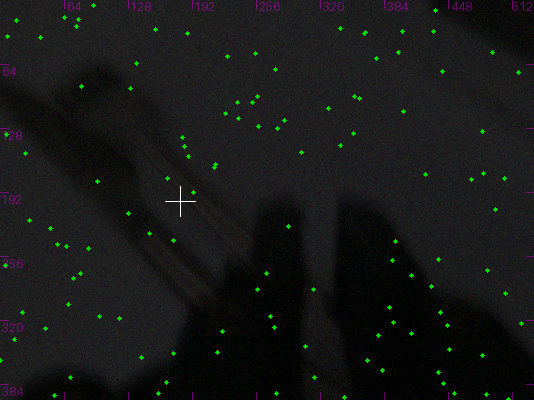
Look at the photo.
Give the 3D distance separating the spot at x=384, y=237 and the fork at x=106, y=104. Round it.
13cm

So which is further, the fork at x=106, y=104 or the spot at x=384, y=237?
The fork at x=106, y=104

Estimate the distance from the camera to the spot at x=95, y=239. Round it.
17cm

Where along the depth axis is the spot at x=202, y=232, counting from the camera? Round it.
17cm

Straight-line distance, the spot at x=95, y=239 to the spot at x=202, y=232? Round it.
4cm

